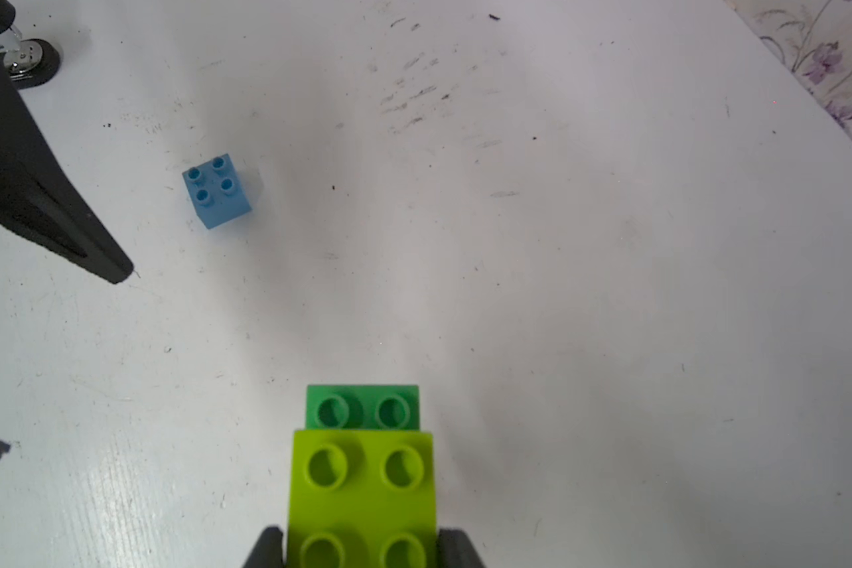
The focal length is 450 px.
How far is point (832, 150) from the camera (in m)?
0.273
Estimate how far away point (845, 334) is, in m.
0.242
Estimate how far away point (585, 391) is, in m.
0.238
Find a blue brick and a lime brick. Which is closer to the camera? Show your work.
Blue brick: pixel (217, 190), depth ≈ 26.0 cm
Lime brick: pixel (363, 507), depth ≈ 8.0 cm
Depths: 8.0 < 26.0
Answer: lime brick
